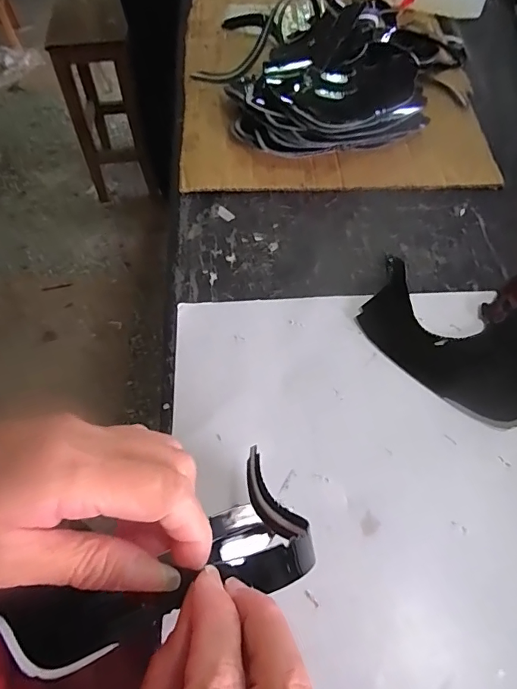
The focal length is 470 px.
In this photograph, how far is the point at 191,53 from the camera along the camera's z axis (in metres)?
0.790

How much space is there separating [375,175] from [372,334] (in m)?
0.244

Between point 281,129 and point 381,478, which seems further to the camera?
point 281,129

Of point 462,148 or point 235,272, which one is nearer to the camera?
point 235,272

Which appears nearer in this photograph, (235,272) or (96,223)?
(235,272)

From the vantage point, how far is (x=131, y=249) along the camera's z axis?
5.427ft

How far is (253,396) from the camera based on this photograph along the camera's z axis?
40.5 centimetres

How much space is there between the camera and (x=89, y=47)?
1.457 meters

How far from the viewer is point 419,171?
0.585m

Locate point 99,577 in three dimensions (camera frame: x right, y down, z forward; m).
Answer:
(-0.057, 0.084, 0.164)

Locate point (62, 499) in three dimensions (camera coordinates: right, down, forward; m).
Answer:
(-0.062, 0.050, 0.146)

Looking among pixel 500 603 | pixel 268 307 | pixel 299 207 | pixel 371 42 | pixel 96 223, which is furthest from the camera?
pixel 96 223

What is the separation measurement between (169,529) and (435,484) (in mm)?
258

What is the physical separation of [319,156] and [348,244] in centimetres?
15.2

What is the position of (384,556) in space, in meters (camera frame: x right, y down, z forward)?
(0.090, 0.153, 0.323)

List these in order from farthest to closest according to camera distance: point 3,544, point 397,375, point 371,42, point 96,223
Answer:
1. point 96,223
2. point 371,42
3. point 397,375
4. point 3,544

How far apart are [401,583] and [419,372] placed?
181mm

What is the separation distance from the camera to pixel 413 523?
1.107ft

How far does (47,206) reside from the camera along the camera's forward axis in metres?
1.871

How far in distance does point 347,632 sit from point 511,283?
373 mm

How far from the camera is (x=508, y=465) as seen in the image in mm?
364

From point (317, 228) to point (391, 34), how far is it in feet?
1.329

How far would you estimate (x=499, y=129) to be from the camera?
0.656 meters
